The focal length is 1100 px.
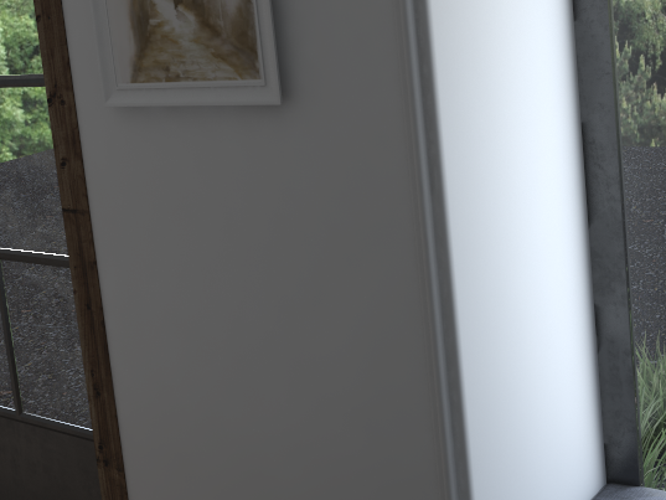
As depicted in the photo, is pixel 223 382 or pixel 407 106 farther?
pixel 223 382

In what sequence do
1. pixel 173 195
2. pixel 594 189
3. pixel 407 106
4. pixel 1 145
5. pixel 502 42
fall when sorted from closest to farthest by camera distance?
pixel 407 106, pixel 502 42, pixel 173 195, pixel 594 189, pixel 1 145

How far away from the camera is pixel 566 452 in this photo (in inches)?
88.7

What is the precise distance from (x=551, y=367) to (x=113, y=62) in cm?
102

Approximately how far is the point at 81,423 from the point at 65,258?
0.42 metres

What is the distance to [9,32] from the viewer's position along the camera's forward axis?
2460 mm

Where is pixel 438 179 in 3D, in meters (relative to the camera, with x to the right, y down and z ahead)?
(0.17, -0.11, 1.78)

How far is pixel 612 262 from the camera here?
7.52 feet

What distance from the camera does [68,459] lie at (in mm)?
2744

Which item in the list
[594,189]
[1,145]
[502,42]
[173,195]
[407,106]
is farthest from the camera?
[1,145]

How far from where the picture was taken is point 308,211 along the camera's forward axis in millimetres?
1935

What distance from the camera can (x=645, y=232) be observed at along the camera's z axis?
225 centimetres

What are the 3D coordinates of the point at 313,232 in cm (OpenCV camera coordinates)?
(-3, -3, 194)

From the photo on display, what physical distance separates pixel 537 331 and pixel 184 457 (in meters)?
0.75

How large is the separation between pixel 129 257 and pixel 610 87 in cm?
101

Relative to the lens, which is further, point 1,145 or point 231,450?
point 1,145

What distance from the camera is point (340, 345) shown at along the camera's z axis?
1977mm

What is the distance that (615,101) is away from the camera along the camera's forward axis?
2197 mm

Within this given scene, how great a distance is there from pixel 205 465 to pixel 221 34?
2.90 ft

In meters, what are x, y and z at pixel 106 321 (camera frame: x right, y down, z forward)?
(-0.48, 0.15, 2.31)

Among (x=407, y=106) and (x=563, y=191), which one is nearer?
(x=407, y=106)

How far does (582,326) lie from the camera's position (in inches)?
90.3

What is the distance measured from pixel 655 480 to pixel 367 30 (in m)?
1.19
